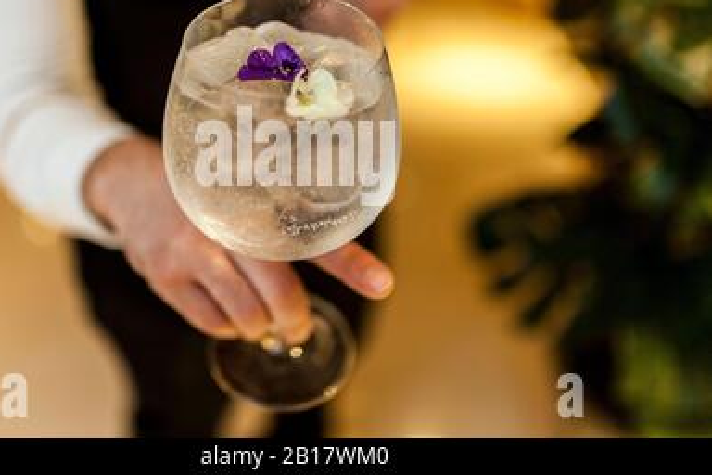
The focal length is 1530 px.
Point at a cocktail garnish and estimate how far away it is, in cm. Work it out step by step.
Location: (273, 64)
Endpoints: (240, 67), (303, 62)
Size in pixels = √((303 - 240)² + (67 - 62)²) = 63 px
Physical size ≈ 2.8 cm
Depth = focal length × physical size / size in pixels = 1530 × 2.8 / 63 = 68.0 cm
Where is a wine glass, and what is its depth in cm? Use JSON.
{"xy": [282, 162], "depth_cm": 66.4}
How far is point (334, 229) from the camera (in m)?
0.700
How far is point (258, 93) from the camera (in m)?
0.662
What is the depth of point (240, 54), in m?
0.684
